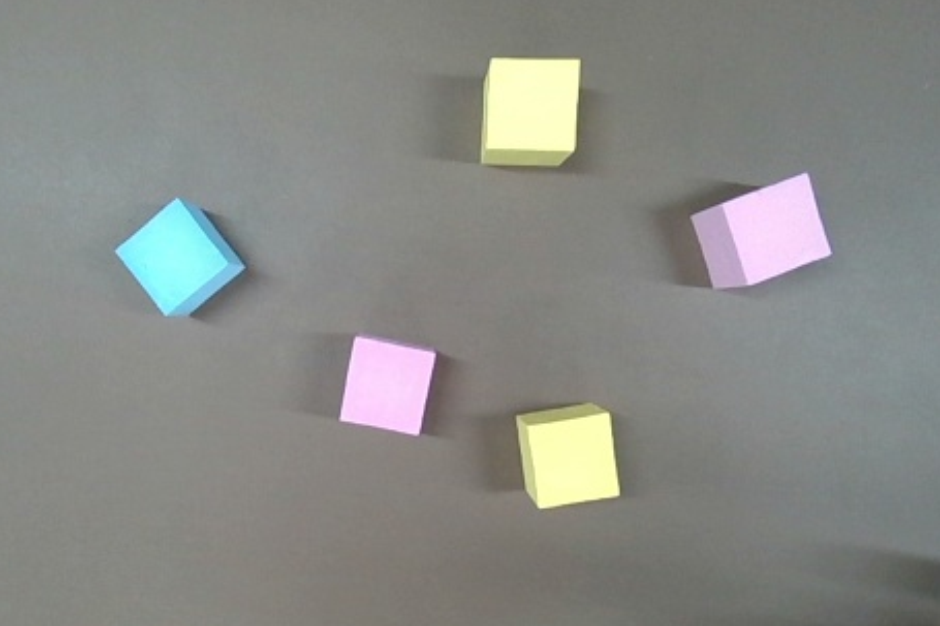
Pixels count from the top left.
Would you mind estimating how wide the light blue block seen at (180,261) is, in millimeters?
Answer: 66 millimeters
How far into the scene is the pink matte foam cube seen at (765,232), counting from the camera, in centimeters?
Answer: 54.9 centimeters
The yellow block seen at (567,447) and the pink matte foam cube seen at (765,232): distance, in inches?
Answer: 7.9 inches
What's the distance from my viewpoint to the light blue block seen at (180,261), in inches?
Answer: 22.6 inches
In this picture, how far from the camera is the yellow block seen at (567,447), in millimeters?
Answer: 581 millimeters
